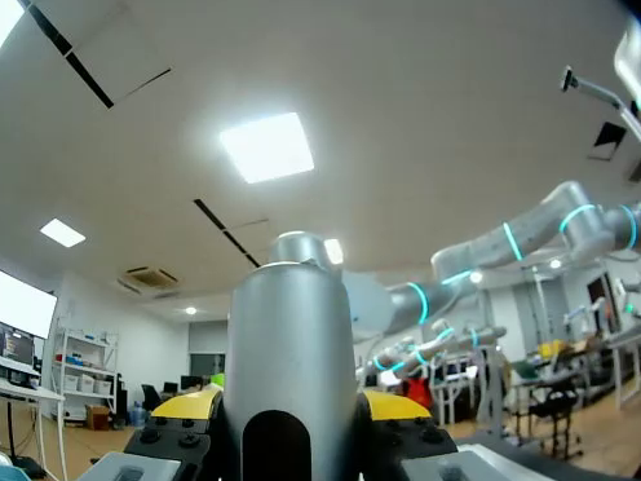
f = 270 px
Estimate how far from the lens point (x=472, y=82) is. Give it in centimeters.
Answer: 151 cm.
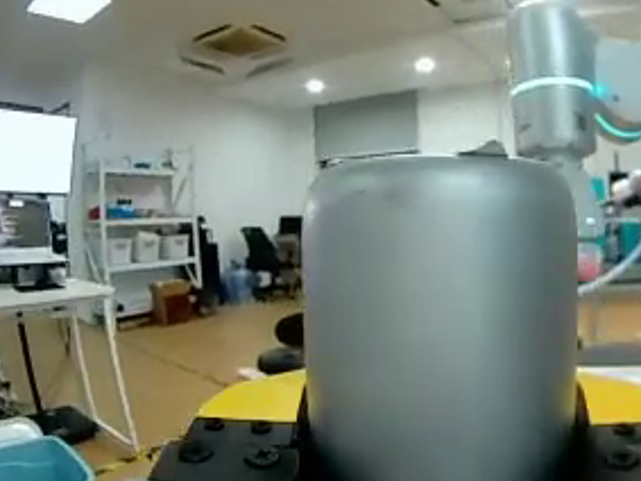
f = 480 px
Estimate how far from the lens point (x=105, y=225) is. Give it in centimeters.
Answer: 412 cm.
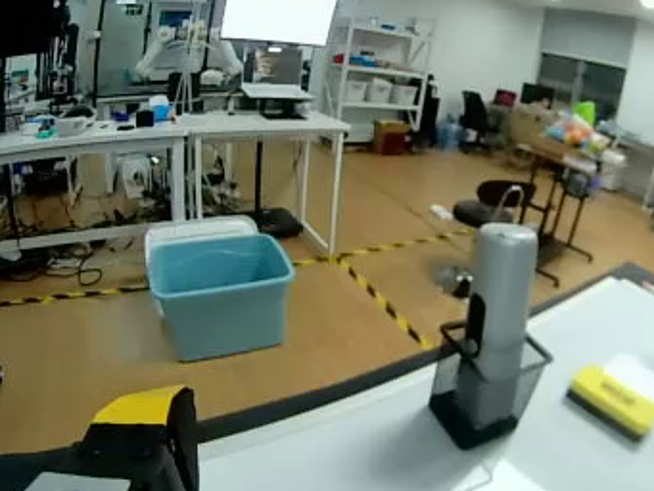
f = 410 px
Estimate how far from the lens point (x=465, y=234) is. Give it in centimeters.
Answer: 270 cm.
